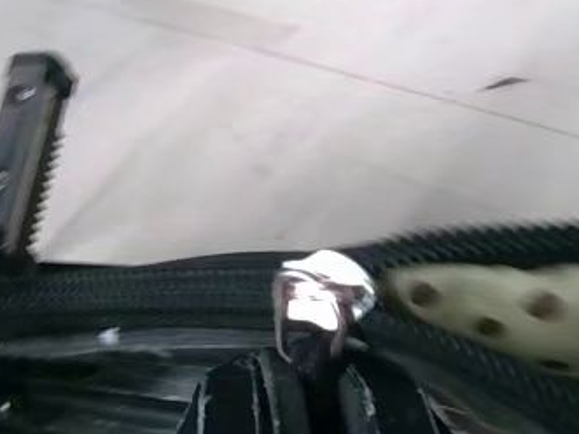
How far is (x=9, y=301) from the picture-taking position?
11.9cm

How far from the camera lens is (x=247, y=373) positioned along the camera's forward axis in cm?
8.0

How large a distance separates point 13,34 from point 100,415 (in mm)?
405

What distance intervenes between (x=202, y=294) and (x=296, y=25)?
272 mm

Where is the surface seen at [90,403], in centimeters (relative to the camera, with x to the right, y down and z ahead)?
(-3.9, 3.6, 12.8)

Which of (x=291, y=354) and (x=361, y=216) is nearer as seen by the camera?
(x=291, y=354)

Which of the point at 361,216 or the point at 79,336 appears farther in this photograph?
the point at 361,216

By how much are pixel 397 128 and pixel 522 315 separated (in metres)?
0.198

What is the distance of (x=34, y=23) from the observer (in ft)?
1.520

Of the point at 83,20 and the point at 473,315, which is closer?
the point at 473,315

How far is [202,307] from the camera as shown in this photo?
9.6 centimetres

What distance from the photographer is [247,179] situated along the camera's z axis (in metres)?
0.288

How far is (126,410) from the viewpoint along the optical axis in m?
0.123

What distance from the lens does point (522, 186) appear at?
0.240 metres

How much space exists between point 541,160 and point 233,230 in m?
0.113

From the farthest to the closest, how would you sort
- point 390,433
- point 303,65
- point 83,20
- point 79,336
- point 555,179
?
point 83,20
point 303,65
point 555,179
point 79,336
point 390,433

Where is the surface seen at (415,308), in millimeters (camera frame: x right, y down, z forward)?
(16, 12, 88)

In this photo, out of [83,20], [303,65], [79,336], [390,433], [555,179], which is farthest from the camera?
[83,20]

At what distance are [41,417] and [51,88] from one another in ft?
0.221

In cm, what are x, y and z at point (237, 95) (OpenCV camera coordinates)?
(-2.5, -5.6, 32.8)

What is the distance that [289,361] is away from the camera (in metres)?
0.084

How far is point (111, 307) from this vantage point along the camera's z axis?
0.104 meters
